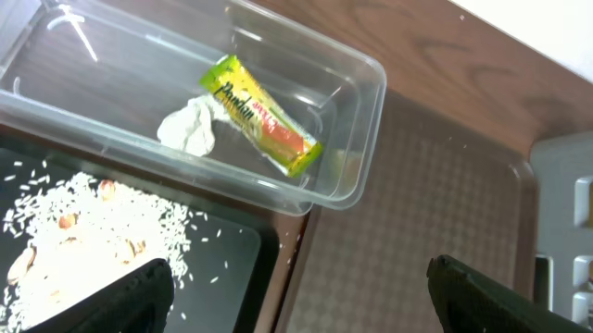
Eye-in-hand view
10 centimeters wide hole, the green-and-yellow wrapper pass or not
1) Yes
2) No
1
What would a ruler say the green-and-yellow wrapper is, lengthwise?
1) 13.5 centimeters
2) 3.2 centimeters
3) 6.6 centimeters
1
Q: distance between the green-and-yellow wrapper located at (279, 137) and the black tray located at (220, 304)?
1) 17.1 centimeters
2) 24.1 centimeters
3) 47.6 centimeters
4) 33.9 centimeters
1
